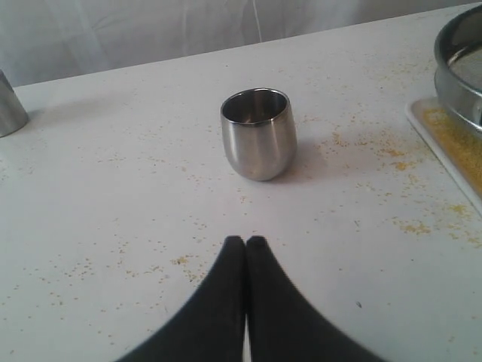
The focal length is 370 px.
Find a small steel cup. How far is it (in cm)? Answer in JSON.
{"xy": [251, 133], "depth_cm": 33.0}
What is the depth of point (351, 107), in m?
0.46
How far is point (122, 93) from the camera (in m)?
0.60
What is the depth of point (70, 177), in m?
0.43
